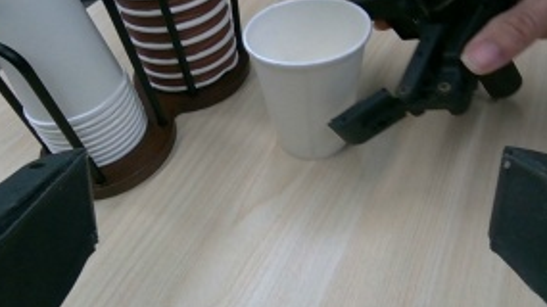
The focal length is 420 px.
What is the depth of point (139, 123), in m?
0.311
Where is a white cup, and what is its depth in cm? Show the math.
Pixel: (308, 31)
Opposite edges: (253, 63), (356, 86)
Span in pixels = √((356 − 253)² + (86 − 63)²) = 106 px
True span ≈ 6.4 cm
Distance = focal length × true span / span in pixels = 420 × 6.4 / 106 = 25.4 cm
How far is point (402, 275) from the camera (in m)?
0.227
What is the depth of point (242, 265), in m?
0.244
